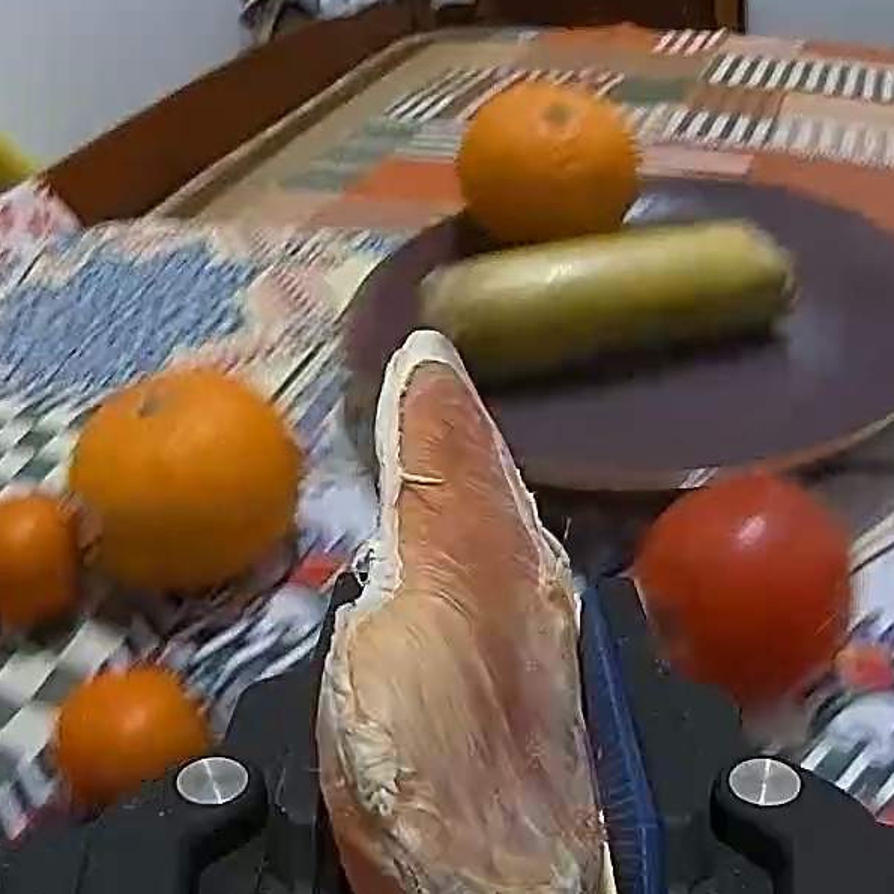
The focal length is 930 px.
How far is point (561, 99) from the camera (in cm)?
32.4
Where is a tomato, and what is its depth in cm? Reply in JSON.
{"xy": [747, 568], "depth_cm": 17.2}
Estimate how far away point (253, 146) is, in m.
1.077
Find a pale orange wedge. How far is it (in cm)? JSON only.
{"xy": [456, 773], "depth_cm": 8.5}
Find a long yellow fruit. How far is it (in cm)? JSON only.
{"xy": [556, 304], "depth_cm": 27.2}
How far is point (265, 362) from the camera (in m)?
0.336
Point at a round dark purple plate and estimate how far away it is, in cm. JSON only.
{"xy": [848, 365], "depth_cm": 26.3}
